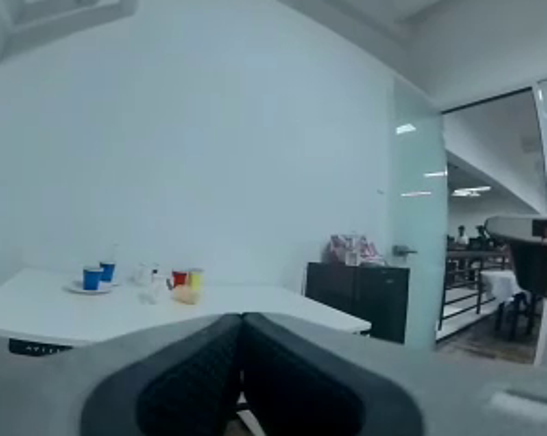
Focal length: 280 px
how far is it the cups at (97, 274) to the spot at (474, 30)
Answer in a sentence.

That's roughly 11.9 feet.

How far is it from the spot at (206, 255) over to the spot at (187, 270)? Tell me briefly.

Close to 0.4 feet.

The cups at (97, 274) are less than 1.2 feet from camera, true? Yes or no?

no

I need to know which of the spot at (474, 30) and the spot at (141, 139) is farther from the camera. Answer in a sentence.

The spot at (474, 30) sits farther back.

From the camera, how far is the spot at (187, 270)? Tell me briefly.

Roughly 4.1 feet.

